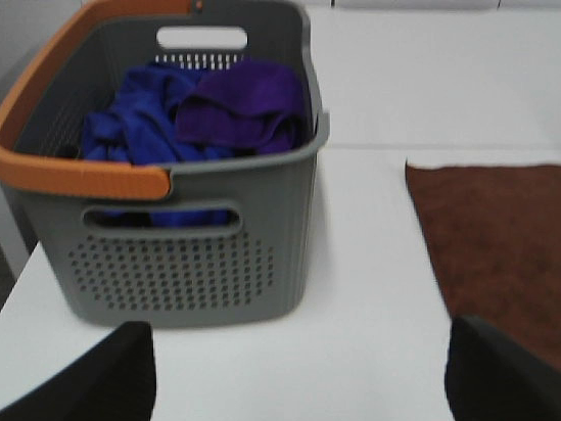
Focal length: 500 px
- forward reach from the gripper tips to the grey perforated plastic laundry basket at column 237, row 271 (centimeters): 29.4
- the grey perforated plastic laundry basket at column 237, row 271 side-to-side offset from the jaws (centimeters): 4.9 to the left
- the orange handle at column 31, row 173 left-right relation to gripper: left
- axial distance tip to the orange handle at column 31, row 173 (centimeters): 24.1
